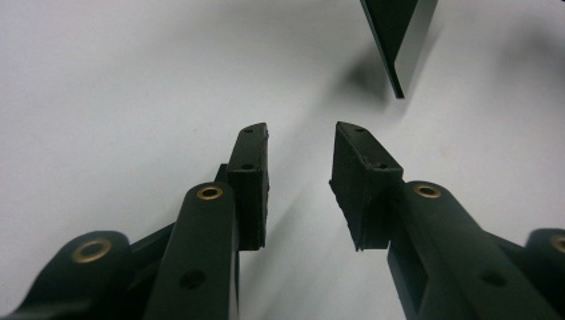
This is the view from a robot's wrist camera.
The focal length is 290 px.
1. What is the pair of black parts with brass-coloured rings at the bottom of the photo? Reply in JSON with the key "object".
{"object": "gripper fingers"}
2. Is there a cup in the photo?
No, there isn't.
3. How much larger is the depth of the spot at pixel (133, 80) than that of pixel (201, 203), in cm?
The gap is 9.4 centimeters.
4. Which is closer to where the photo was taken from, pixel (33, 122) or pixel (244, 14)?
Pixel (33, 122).
5. closest to cam between pixel (401, 235) and pixel (364, 103)?
The nearer one is pixel (401, 235).
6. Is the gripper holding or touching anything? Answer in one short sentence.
The gripper isn't holding or touching anything.
7. does pixel (213, 80) sit further than 40 centimeters away from the lens
True or false?
False.
